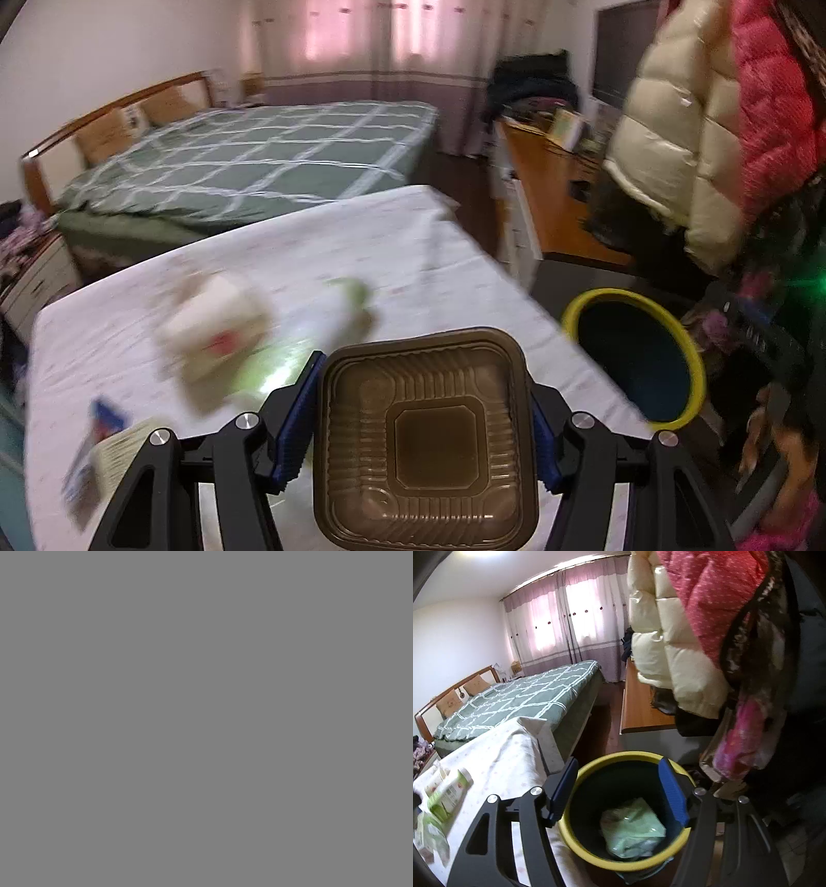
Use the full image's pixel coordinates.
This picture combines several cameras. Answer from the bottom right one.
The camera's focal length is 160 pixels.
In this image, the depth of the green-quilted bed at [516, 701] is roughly 124 centimetres.
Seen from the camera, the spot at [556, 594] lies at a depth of 210 centimetres.
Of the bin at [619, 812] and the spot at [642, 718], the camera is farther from the spot at [642, 718].
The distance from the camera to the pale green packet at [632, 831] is 29 centimetres.
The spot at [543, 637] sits 259 centimetres from the camera.
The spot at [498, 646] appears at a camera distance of 237 centimetres.
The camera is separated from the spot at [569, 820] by 22 centimetres.
